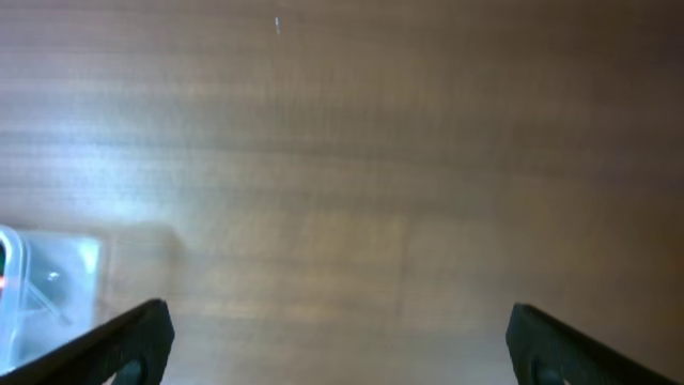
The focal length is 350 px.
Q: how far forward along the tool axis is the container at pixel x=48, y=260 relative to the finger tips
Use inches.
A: Approximately 7.4 in.
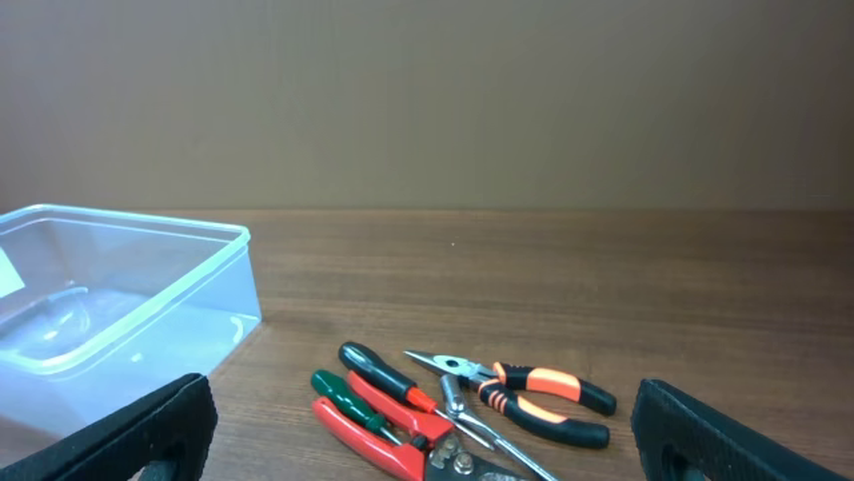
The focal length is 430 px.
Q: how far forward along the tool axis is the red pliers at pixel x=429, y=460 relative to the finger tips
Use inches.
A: Approximately 4.6 in.
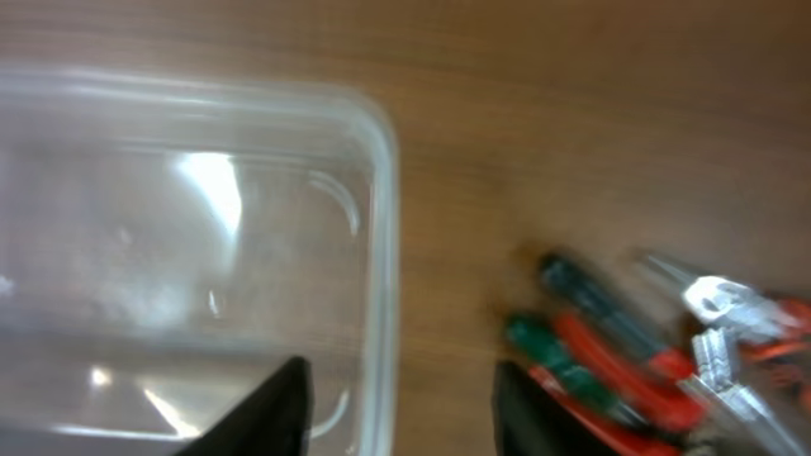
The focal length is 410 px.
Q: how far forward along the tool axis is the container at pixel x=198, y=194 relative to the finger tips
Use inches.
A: Approximately 5.3 in.
